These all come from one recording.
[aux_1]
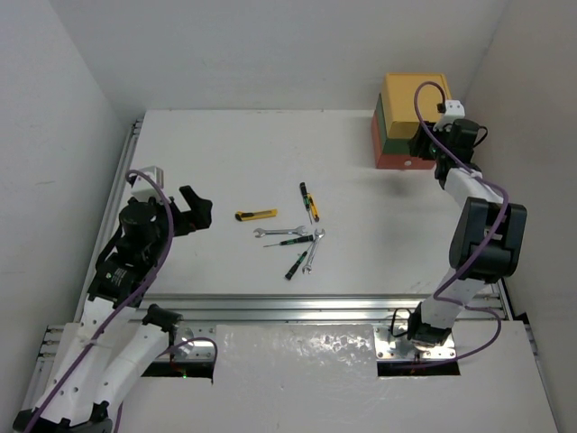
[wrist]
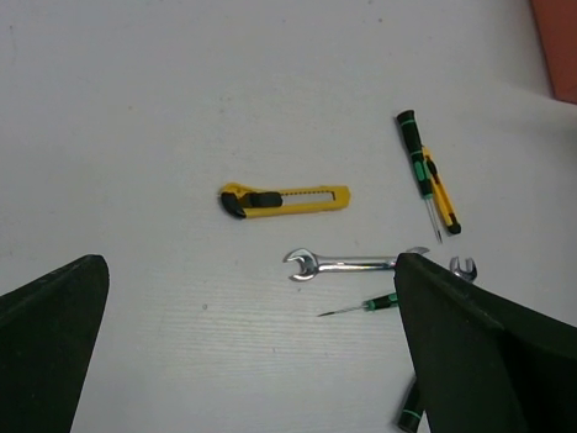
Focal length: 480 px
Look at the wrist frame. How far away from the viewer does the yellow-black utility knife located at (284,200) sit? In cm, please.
44.1cm
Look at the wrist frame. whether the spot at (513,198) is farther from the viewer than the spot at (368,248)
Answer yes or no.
yes
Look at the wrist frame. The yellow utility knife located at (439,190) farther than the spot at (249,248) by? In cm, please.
9.5cm
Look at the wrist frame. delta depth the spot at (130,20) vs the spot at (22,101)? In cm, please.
6.0cm
